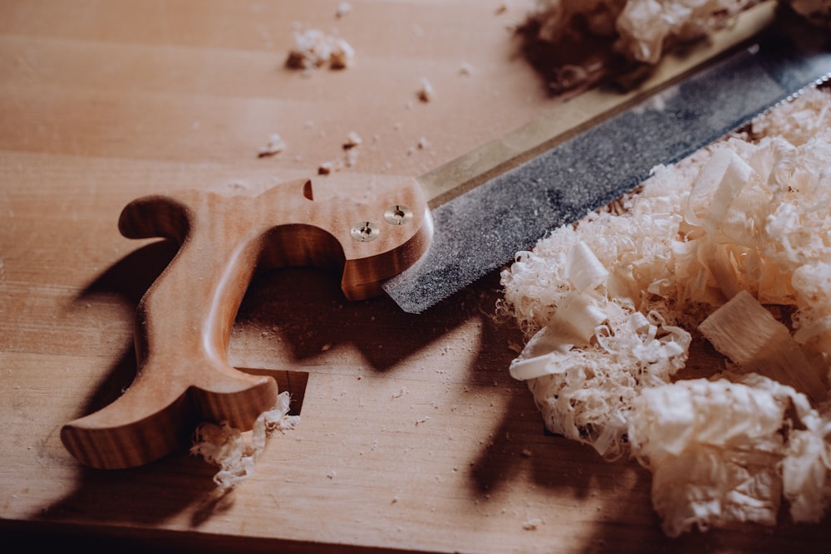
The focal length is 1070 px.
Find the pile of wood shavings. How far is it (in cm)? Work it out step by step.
Position in the image: (240, 443)
Edges: (209, 463), (287, 413)
Span in pixels = √((287 − 209)² + (463 − 413)²) = 93 px
Real span ≈ 3.0 cm
Distance = focal length × real span ÷ span in pixels = 1070 × 3.0 ÷ 93 = 34.5 cm
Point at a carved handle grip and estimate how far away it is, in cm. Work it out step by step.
Position in the image: (218, 297)
Edges: (68, 449), (415, 183)
Span in pixels = √((415 − 68)² + (449 − 183)²) = 437 px
Real span ≈ 15.1 cm
Distance = focal length × real span ÷ span in pixels = 1070 × 15.1 ÷ 437 = 37.0 cm
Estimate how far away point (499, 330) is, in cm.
38.5
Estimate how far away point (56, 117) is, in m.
0.462
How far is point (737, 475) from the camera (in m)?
0.331
